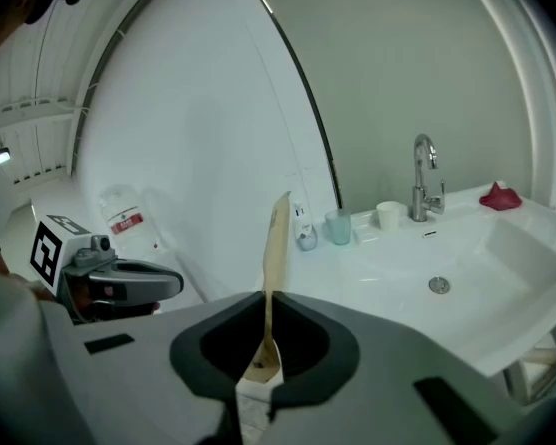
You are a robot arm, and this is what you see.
Q: how far away is the spot at (354,223) from the camera in this shot
A rough figure will do.
A: I'd estimate 0.49m.
Q: Let me know the depth of the spot at (252,139). A rough figure will do.
A: 0.50m or so.
Q: Is the spot at (399,171) located more distant from the camera compared to the spot at (214,84)?
A: Yes.
Q: How far into the scene is the spot at (179,252), counting from the camera? A rough figure will do.
A: Roughly 0.88m from the viewpoint.
Q: Okay, the spot at (253,270) versus the spot at (375,281): which one's closer to the camera?
A: That's the spot at (375,281).
Q: how far the spot at (375,281) from the spot at (253,270)
A rough figure will do.
A: About 0.55m, straight-line.
Q: What distance separates the spot at (179,252) from the spot at (214,84)? A rough figure will do.
A: About 0.96m, straight-line.
